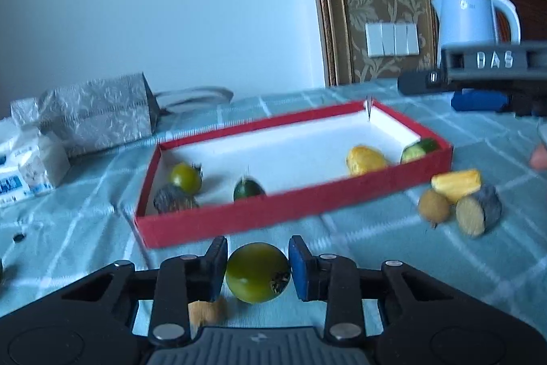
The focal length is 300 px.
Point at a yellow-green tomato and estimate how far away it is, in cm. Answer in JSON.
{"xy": [186, 177], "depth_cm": 30.5}
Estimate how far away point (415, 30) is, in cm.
71.4
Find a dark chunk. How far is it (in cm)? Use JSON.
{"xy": [173, 200], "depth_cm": 25.4}
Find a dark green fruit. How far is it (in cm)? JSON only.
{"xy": [248, 187], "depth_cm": 24.8}
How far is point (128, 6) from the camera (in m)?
0.659
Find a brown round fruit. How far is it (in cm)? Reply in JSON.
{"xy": [433, 206], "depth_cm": 21.6}
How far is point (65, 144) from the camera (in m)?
0.463
